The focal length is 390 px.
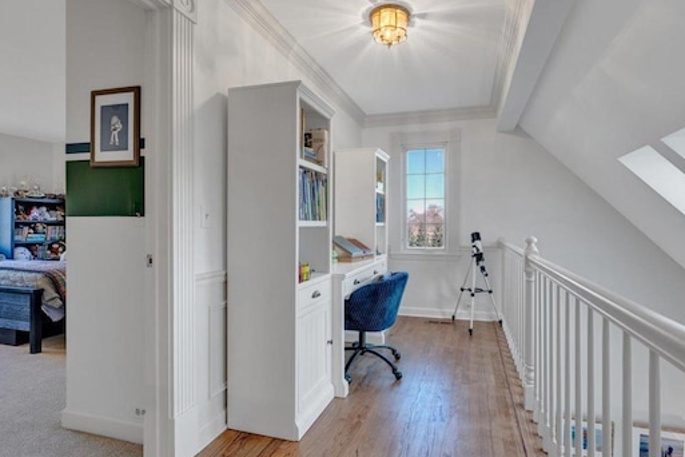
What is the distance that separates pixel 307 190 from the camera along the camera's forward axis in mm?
2341

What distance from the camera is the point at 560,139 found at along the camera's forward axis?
134 inches

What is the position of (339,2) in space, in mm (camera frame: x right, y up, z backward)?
(-8, 1353, -2360)

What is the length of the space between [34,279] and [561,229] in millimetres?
5117

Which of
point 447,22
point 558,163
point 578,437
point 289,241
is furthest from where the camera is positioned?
point 558,163

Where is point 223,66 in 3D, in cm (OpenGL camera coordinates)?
(-65, 89, -223)

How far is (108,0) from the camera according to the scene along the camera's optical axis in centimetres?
212

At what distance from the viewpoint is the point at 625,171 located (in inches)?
108

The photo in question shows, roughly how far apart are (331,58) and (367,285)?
6.00 ft

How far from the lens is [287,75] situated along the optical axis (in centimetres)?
293

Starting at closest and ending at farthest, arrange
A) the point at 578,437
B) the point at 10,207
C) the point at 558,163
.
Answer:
1. the point at 578,437
2. the point at 558,163
3. the point at 10,207

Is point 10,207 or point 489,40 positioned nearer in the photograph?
point 489,40

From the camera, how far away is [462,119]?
438cm

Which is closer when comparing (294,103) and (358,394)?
(294,103)

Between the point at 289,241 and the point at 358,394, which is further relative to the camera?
the point at 358,394

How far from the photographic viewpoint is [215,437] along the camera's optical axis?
2.10 metres

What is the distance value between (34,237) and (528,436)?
696 centimetres

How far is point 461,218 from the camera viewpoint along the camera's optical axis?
4407mm

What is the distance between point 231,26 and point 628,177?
2.94 metres

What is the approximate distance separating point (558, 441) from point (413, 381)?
1.26 metres

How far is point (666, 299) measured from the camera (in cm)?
355

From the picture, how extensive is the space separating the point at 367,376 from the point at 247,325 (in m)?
1.14

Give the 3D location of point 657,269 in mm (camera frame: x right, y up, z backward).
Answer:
(3141, -405, -3609)
